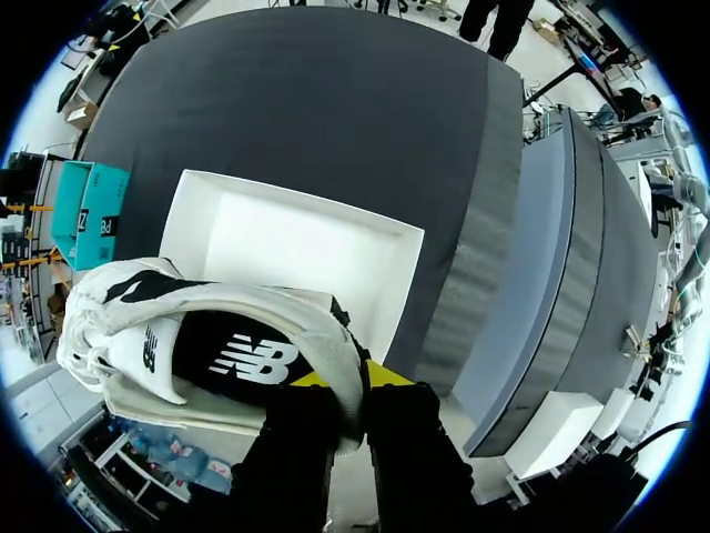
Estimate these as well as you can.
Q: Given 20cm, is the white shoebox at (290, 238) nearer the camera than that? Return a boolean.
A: false
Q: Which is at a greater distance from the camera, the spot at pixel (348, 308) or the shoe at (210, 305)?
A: the spot at pixel (348, 308)
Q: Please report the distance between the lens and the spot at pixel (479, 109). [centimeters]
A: 40.1cm
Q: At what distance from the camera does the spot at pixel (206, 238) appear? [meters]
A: 0.404m
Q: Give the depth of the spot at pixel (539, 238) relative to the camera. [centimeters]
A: 47.4cm
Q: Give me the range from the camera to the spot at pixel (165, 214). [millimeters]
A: 410mm
